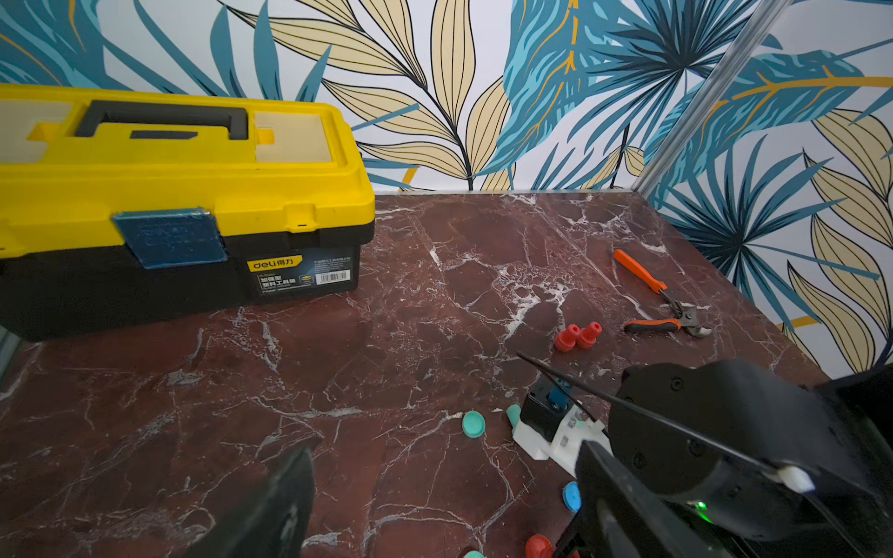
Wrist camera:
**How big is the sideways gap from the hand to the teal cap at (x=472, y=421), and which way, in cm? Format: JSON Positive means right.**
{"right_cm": 3.1}

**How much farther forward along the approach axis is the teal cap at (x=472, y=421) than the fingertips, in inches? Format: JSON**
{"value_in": 7.5}

